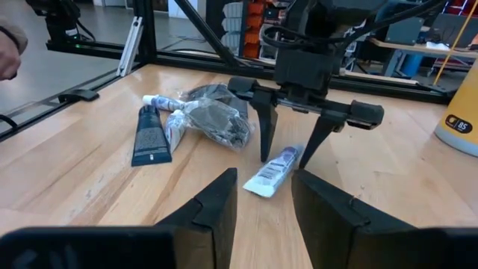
- Because of the small dark blue packet at pixel (x=151, y=153), which side of the frame is the safe lane, right or left?
- Right
- Would a robot be mistaken if it reported that the small dark blue packet at pixel (x=151, y=153) appears left of the white tube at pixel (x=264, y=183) in the camera image?
- No
